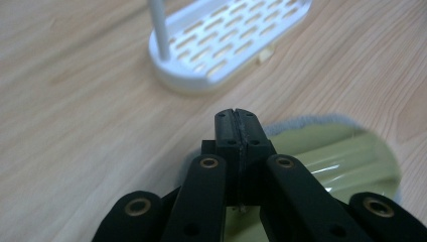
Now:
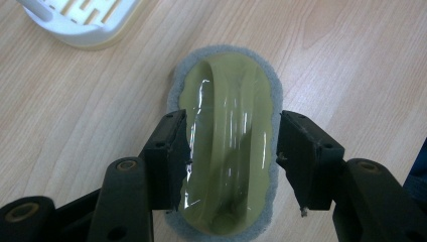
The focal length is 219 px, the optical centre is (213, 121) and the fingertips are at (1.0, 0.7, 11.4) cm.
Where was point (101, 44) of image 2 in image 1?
[197, 93]
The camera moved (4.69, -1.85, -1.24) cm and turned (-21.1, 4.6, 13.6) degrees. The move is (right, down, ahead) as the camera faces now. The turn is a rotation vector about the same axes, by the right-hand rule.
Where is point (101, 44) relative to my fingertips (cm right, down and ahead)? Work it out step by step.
Match in image 1: (197, 93)
Lens distortion: small
Corrected for the turn = (197, 93) rotated by (21.1, -4.6, -13.6) degrees = (159, 10)
Parallax in x = 159 − 101 = 58 px
Pixels from centre = 159 − 213 = -54 px
Depth = (focal length × move right − pixels from centre × move ahead) ÷ parallax = (219 × 4.69 − (-54) × (-1.24)) ÷ 58 = (1027.11 − 66.96) ÷ 58 = 960.15 ÷ 58 = 16.6 cm
Right of the camera = (x − centre x) × depth ÷ focal length = (101 − 213) × 16.6 ÷ 219 = -8.5 cm
Down from the camera = (y − centre y) × depth ÷ focal length = (44 − 121) × 16.6 ÷ 219 = -5.8 cm
Offset = (right, down, depth) − fingertips = (-8.5, -5.8, 16.6) − (1.0, 0.7, 11.4) = (-9.5, -6.5, 5.2) cm
Between the fingers? no
